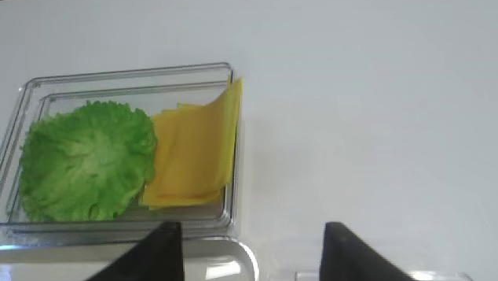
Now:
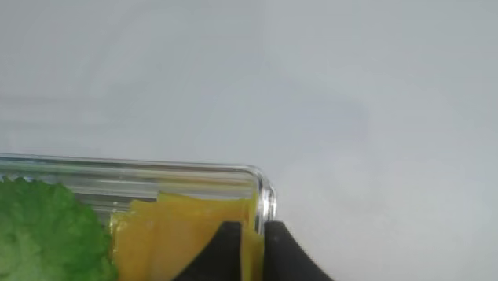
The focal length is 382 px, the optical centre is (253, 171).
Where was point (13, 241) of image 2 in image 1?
[92, 136]
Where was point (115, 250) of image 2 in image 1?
[155, 130]
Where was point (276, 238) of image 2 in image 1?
on the gripper
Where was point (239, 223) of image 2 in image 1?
on the gripper
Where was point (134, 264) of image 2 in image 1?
[166, 135]
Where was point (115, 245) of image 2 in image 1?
[154, 128]
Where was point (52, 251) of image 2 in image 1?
[117, 136]
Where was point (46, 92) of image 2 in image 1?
[102, 69]
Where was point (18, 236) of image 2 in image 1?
[95, 133]
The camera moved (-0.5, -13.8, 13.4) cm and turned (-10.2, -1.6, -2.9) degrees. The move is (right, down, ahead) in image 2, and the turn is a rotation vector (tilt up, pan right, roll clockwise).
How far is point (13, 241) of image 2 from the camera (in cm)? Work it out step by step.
Same point in image 1: (92, 136)
Lens distortion: small
Corrected for the turn = (92, 136) rotated by (10.2, 1.6, 2.9) degrees = (103, 58)
Parallax in y = 58 − 241 = -183 px
Pixels from centre = 58 − 171 = -113 px
Depth = (focal length × move down − pixels from centre × move ahead) ÷ parallax = (382 × (-13.8) − (-113) × 13.4) ÷ (-183) = (-5271.6 − (-1514.2)) ÷ (-183) = -3757.4 ÷ (-183) = 20.5 cm
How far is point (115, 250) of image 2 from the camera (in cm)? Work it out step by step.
Same point in image 1: (155, 130)
Lens distortion: small
Corrected for the turn = (155, 130) rotated by (10.2, 1.6, 2.9) degrees = (167, 55)
Parallax in y = 55 − 250 = -195 px
Pixels from centre = 55 − 171 = -116 px
Depth = (focal length × move down − pixels from centre × move ahead) ÷ parallax = (382 × (-13.8) − (-116) × 13.4) ÷ (-195) = (-5271.6 − (-1554.4)) ÷ (-195) = -3717.2 ÷ (-195) = 19.1 cm
